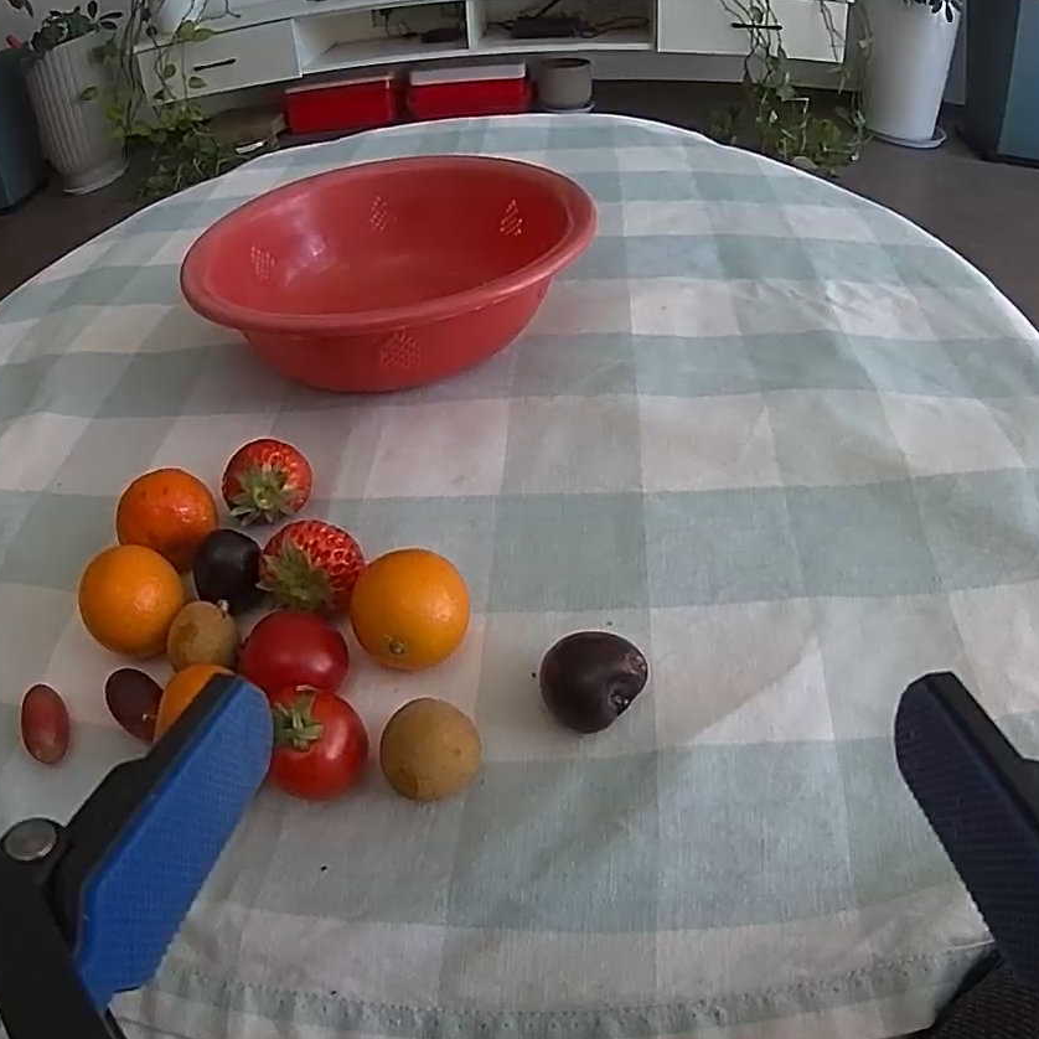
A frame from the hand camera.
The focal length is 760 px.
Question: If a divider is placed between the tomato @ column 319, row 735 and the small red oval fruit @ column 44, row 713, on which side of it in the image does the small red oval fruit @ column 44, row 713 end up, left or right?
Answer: left

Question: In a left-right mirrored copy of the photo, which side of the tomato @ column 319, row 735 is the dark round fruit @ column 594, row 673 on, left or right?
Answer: left

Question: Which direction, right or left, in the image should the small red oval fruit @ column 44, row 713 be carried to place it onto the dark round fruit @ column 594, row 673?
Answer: right

